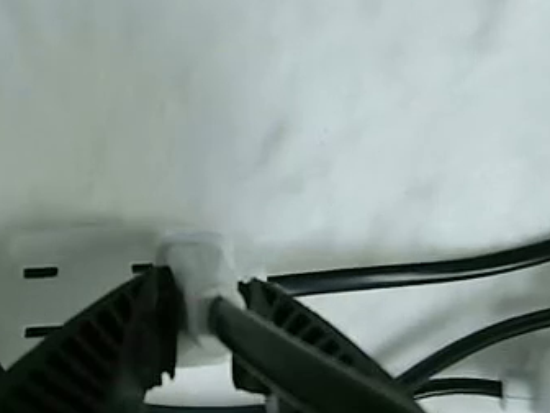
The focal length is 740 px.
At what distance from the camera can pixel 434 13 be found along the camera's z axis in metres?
0.18

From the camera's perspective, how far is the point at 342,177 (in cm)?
17.9

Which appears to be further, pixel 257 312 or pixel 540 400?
pixel 540 400

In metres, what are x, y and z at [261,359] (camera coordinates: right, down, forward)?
(-0.002, 0.022, 0.106)

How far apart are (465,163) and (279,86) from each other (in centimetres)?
5.0

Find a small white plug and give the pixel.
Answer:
(192, 261)

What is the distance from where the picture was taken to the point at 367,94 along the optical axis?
181 millimetres

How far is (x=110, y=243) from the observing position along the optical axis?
6.66 inches

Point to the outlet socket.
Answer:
(72,261)

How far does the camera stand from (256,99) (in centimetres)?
17.7

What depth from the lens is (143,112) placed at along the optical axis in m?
0.17

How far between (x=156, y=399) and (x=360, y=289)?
54 mm

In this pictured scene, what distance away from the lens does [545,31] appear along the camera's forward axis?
7.44 inches

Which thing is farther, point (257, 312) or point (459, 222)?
point (459, 222)

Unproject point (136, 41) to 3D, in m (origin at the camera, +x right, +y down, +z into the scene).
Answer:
(-0.033, -0.039, 0.173)

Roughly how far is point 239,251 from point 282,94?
3.9 centimetres

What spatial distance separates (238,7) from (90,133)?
0.153 feet

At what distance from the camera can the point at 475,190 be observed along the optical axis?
184 mm

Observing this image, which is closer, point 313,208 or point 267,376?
point 267,376
